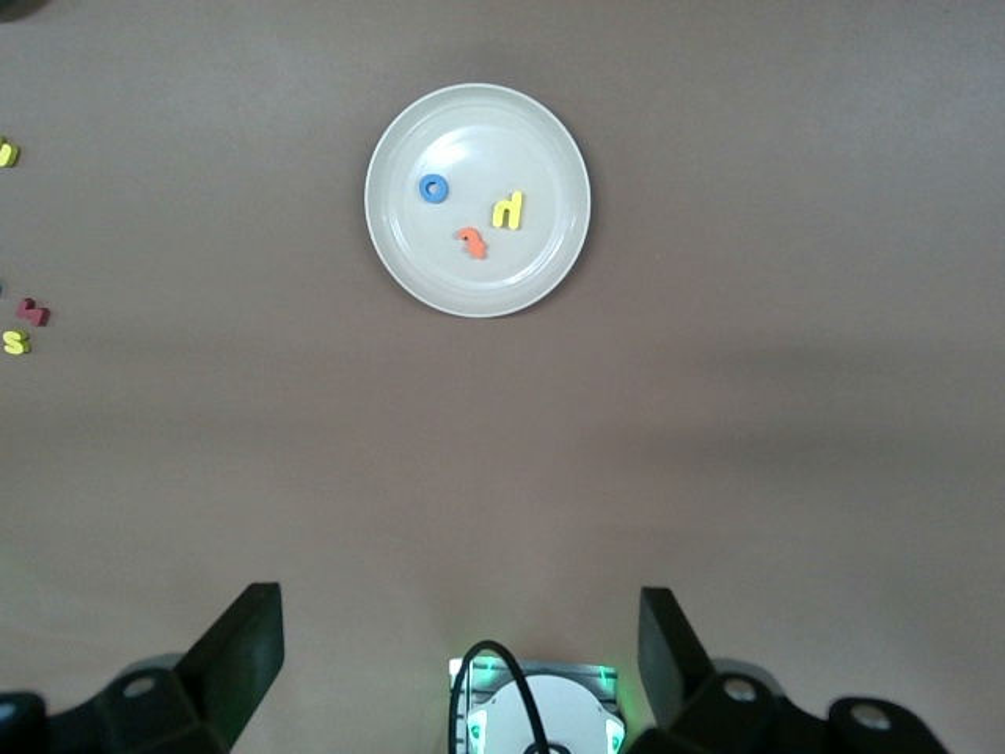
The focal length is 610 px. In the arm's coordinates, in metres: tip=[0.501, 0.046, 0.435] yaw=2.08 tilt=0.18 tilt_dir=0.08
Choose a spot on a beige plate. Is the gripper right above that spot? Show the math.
Beige plate: at (426, 269)
Spot straight below the gripper: (524, 314)
Error right in the image ≈ -0.091 m
Error up in the image ≈ 0.044 m
Image right, in the arm's axes = (cos(yaw), sin(yaw)) = (cos(2.08), sin(2.08)) = (-0.487, 0.873)
Image up, in the arm's axes = (-sin(yaw), cos(yaw)) = (-0.873, -0.487)
Move = error right * image right + error up * image up = -0.091 * (-0.487, 0.873) + 0.044 * (-0.873, -0.487) = (0.006, -0.101) m
New position = tip + move = (0.501, 0.046) + (0.006, -0.101) = (0.507, -0.055) m
Distance to move = sqrt(0.006^2 + (-0.101)^2) = 0.101 m
Lined up (within 0.02 m)? 0.101 >= 0.02, so no
